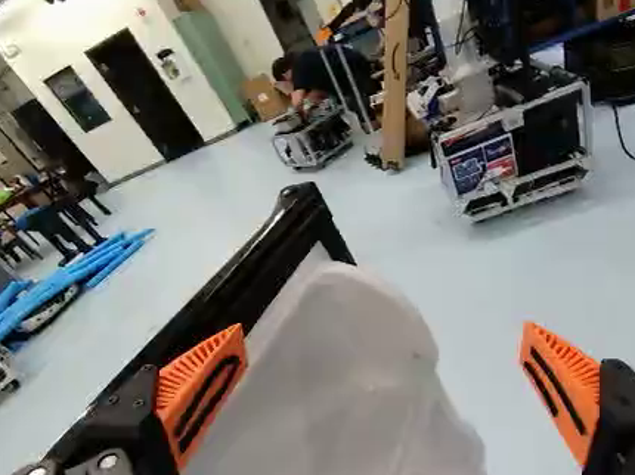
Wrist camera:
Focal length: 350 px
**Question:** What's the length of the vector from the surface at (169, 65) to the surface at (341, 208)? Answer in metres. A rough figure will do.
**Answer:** Around 5.29m

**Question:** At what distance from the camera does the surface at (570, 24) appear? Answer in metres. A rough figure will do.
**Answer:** Around 1.77m

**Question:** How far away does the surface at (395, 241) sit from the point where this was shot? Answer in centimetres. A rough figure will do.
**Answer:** Around 167cm

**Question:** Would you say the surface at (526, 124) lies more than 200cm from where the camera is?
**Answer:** No

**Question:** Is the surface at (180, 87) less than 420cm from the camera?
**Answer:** No

